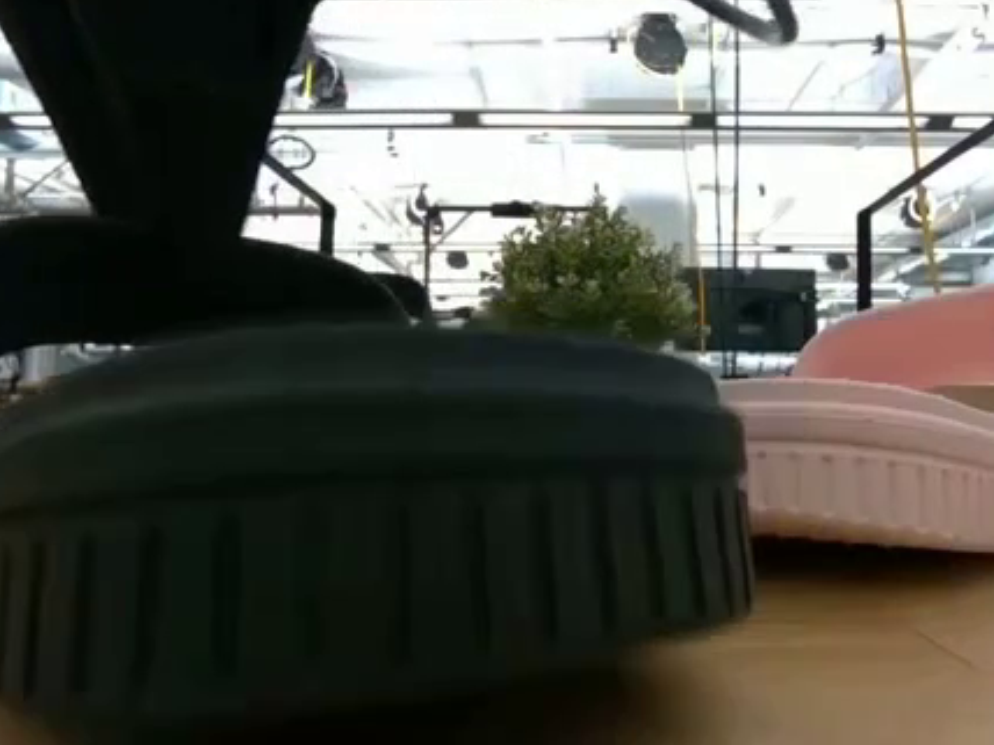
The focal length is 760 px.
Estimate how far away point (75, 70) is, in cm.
17.0
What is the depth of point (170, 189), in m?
0.143
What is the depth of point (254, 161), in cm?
15.2
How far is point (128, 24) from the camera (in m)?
0.128
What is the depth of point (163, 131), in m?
0.139
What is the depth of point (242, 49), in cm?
14.5
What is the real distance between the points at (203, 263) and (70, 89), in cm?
5.7
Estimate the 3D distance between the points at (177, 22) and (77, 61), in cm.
5.3
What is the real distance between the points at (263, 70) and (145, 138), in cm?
2.5
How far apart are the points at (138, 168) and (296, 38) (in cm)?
3.9
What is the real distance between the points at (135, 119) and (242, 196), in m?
0.023
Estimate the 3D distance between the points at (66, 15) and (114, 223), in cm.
4.7
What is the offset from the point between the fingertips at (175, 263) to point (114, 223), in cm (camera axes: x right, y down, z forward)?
-1.7, -1.0, 0.6
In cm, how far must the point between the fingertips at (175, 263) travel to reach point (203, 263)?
2.1
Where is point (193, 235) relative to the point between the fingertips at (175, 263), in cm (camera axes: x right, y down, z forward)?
1.4, -0.4, -1.9
